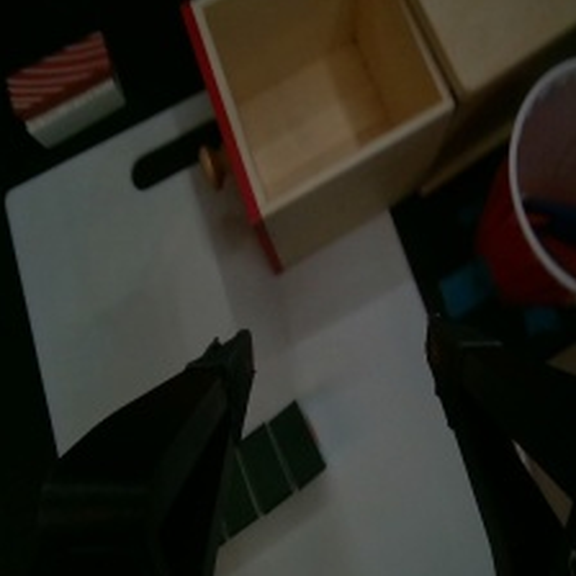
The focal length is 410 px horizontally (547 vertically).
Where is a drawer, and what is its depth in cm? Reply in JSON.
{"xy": [348, 186], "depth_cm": 23.8}
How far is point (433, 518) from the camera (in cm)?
26.9
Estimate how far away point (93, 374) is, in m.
0.289
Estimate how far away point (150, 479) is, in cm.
7.2
